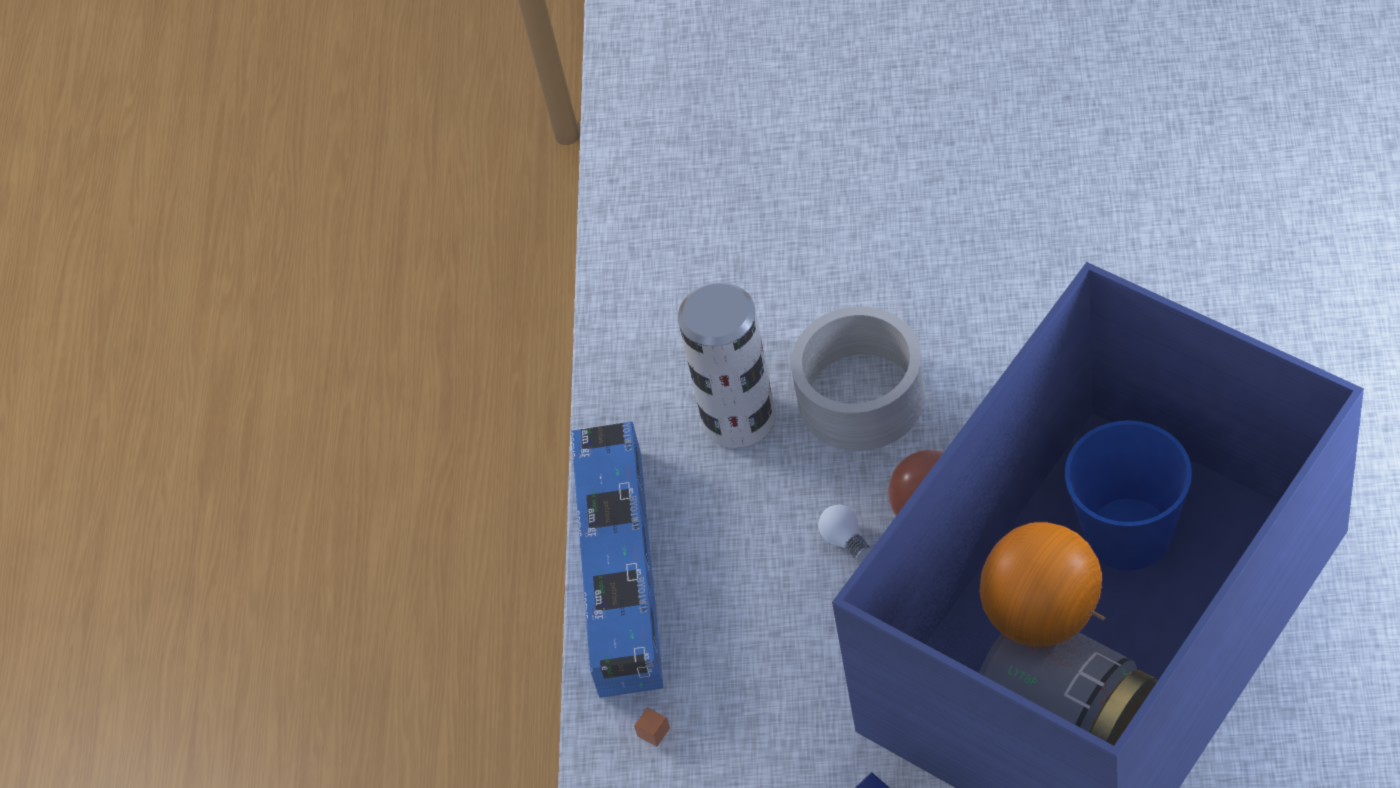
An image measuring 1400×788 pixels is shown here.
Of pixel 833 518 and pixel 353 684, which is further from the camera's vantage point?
pixel 353 684

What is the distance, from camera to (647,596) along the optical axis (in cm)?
186.9

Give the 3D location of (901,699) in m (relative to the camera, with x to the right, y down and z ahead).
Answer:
(0.127, 0.192, 1.746)

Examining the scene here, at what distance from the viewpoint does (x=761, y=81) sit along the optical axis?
2.168 m

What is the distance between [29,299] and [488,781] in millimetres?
826

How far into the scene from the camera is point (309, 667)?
2741mm

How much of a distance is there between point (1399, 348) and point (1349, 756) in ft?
1.062

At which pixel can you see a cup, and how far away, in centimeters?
(1128, 491), 189.6 centimeters

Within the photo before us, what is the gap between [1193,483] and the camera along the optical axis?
1.906m

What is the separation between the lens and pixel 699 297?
1.888 metres

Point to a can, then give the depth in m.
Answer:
[727, 364], 1.887 m

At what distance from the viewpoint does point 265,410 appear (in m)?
2.928

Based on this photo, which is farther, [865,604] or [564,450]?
[564,450]

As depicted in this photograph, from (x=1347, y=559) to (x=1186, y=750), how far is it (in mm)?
201

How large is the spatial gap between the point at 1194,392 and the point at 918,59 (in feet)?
1.428

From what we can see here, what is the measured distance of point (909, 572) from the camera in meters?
1.776

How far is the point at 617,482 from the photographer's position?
6.313 ft

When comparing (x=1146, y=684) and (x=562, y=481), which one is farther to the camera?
(x=562, y=481)

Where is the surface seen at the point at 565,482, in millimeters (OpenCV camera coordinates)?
(-137, 90, 2826)
